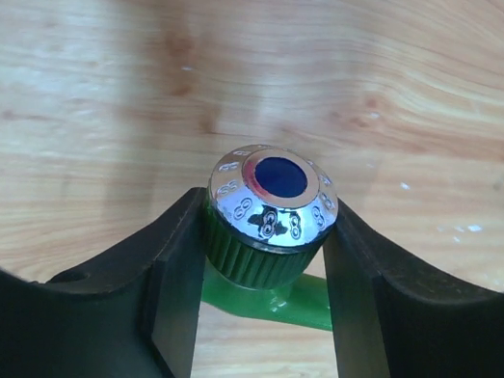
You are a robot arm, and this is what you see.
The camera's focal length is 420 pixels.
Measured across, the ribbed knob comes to 3.5 centimetres.
